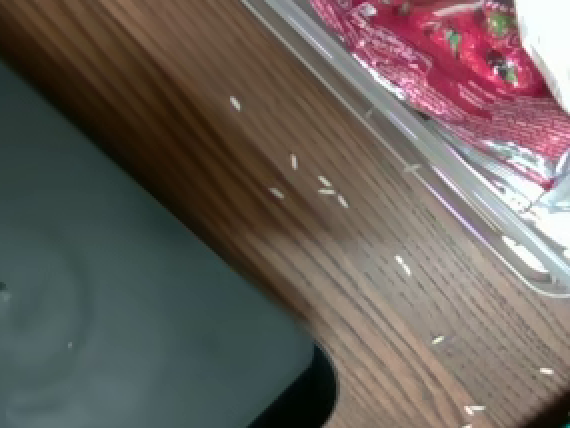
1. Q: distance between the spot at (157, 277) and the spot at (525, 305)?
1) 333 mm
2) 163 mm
2)
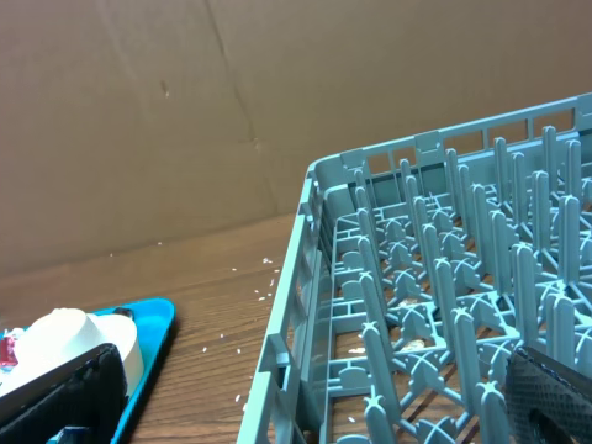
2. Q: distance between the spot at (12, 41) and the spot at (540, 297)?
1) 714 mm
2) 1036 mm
1)
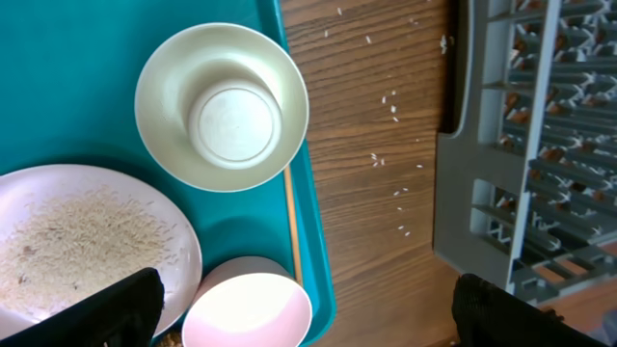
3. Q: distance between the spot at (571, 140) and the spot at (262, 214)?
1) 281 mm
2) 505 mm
1)
